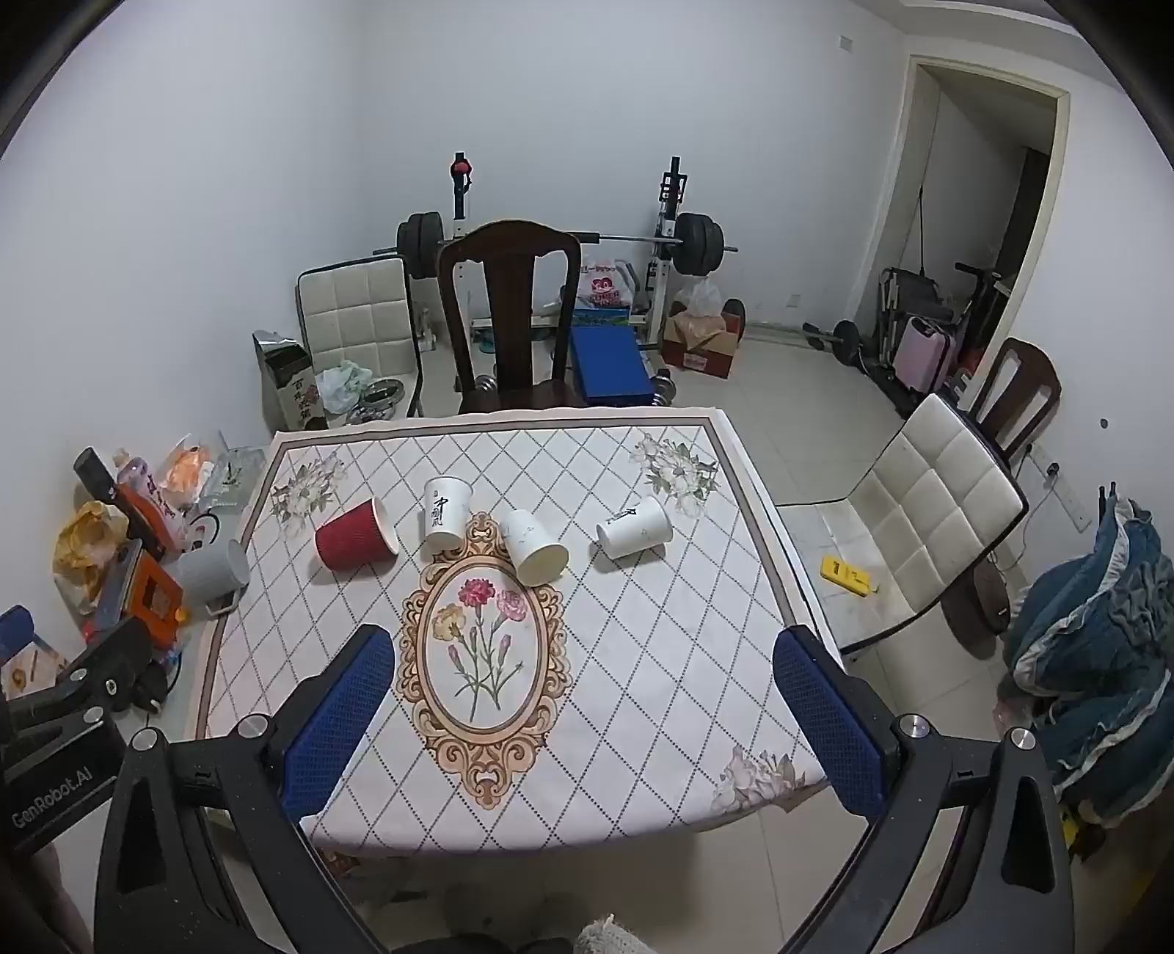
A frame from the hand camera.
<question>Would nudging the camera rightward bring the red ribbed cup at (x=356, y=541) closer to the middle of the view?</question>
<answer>No.</answer>
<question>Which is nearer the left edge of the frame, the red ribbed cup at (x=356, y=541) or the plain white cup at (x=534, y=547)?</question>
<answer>The red ribbed cup.</answer>
